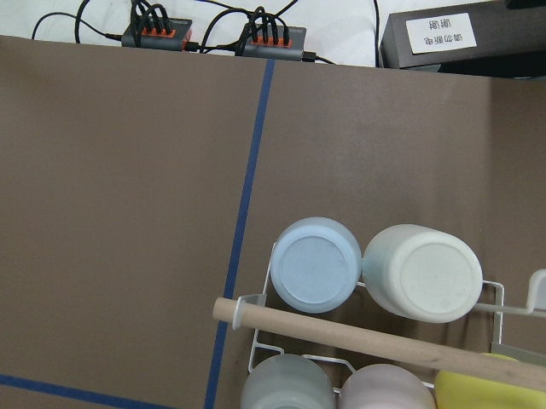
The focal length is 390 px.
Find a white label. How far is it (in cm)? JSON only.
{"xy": [442, 33], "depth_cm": 50.1}
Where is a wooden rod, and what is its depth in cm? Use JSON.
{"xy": [308, 328], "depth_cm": 23.4}
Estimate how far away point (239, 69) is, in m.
0.472
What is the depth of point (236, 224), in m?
0.429
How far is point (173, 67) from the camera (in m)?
0.480
